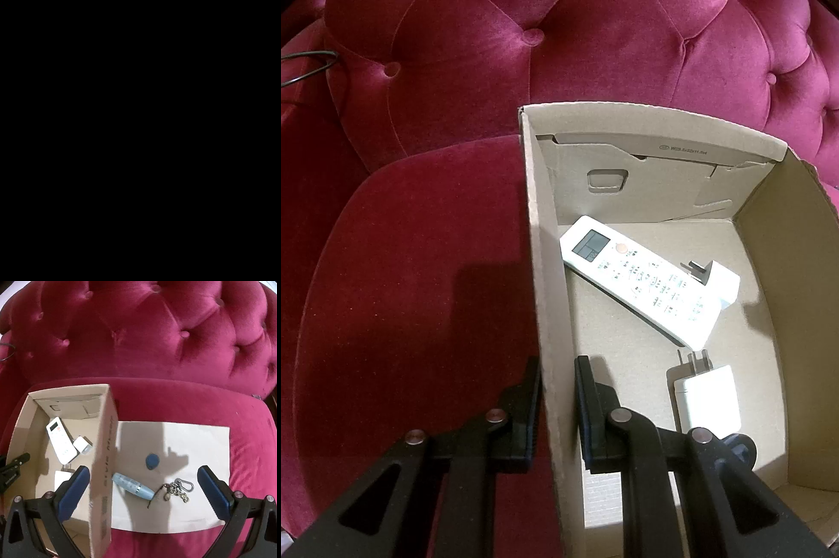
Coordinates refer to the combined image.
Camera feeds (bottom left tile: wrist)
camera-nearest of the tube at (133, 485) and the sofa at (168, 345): The tube.
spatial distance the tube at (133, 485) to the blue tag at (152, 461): 6.5 centimetres.
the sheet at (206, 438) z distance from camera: 27.1 centimetres.
